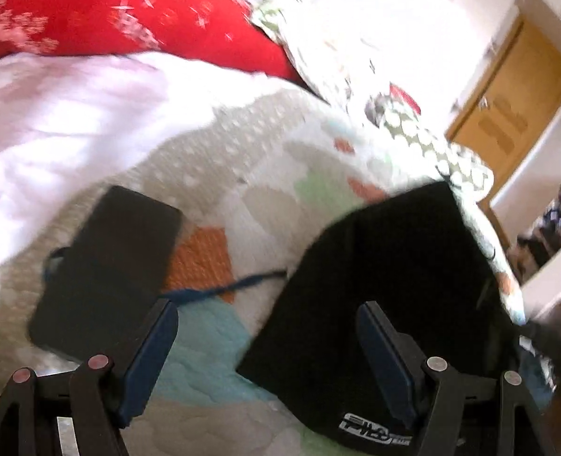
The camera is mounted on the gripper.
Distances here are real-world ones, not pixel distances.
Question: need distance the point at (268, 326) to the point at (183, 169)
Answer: Approx. 174mm

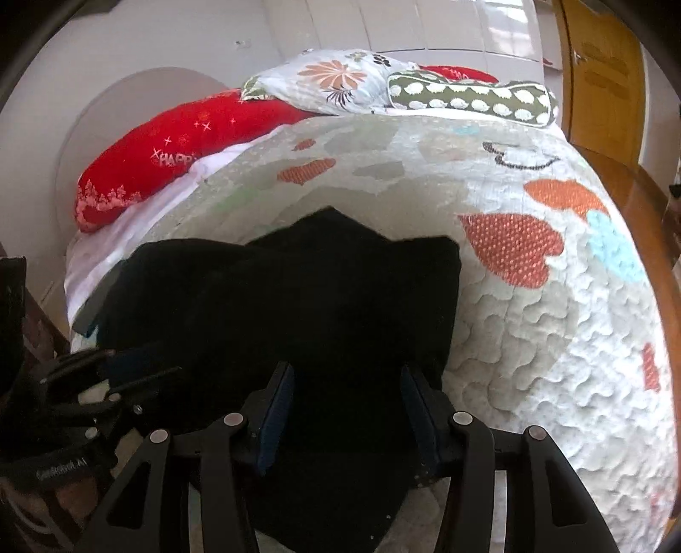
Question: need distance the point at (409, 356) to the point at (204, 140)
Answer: Approx. 751mm

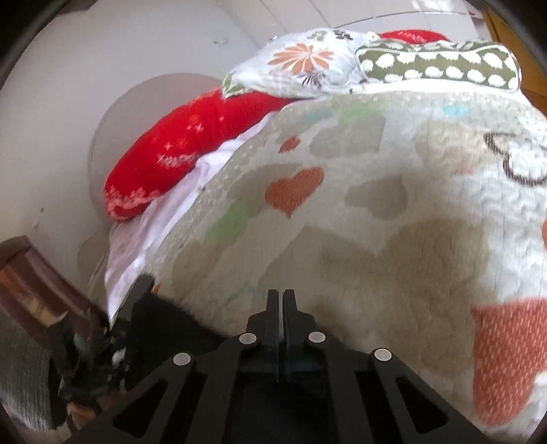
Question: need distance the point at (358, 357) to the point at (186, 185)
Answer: Approx. 604mm

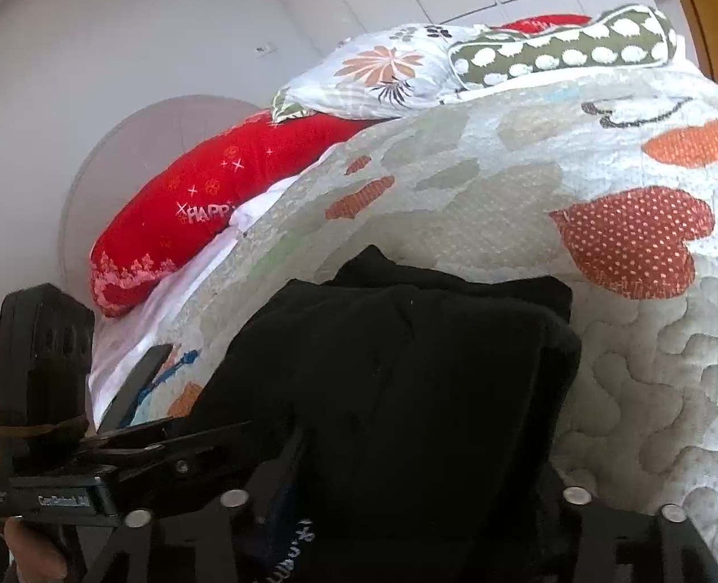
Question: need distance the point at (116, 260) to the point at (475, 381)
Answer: Approx. 964mm

